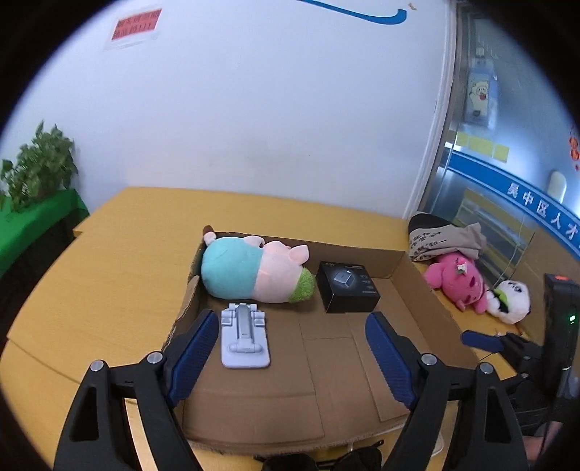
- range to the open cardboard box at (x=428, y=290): 38.5 cm.
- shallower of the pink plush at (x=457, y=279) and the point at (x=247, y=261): The point at (x=247, y=261).
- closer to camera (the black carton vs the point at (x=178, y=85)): The black carton.
